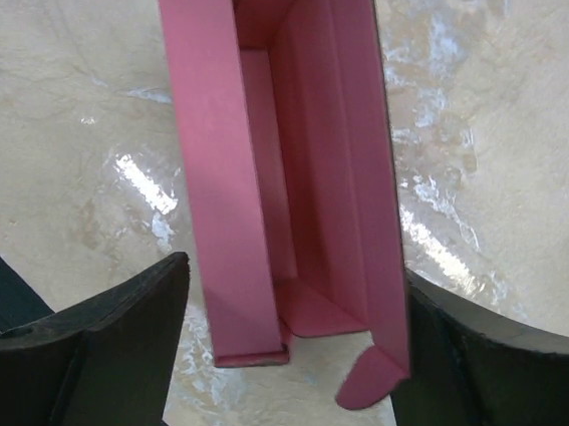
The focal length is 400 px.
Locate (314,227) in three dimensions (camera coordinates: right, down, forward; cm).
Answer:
(1.2, 0.6, 16.3)

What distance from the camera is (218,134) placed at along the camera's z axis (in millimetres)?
118

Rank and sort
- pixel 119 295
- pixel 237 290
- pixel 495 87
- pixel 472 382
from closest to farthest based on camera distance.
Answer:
pixel 472 382
pixel 119 295
pixel 237 290
pixel 495 87

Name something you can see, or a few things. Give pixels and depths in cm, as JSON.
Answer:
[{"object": "paper box", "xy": [312, 146], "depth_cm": 15.1}]

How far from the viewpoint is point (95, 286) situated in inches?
8.11

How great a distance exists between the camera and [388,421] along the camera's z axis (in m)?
0.203

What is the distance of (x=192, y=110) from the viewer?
11.7 cm

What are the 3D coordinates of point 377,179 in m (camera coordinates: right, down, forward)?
(0.024, -0.009, 0.102)

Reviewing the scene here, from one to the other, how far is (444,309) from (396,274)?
15 millimetres

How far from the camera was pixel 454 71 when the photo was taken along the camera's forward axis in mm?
197

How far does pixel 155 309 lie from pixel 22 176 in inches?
5.81

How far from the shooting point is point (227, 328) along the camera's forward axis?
0.412 feet

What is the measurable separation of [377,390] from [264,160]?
12.2 centimetres

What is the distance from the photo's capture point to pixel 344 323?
133 mm

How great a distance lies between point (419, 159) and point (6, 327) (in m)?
0.239

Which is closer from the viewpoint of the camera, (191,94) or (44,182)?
(191,94)

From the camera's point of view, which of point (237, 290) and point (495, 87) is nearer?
point (237, 290)

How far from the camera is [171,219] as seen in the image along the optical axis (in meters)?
0.204
